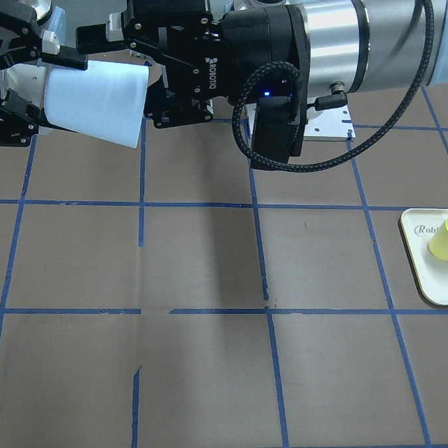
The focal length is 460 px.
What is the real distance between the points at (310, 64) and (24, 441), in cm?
68.3
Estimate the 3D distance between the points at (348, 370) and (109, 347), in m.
0.423
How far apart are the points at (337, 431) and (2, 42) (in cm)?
73.7
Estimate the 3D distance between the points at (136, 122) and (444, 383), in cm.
73.9
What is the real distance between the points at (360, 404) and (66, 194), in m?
0.688
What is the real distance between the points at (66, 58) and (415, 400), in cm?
77.5
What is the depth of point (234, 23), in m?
0.362
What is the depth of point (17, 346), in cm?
80.8
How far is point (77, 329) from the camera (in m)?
0.828
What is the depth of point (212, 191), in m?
0.993
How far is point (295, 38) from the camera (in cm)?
35.4
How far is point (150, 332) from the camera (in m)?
0.831
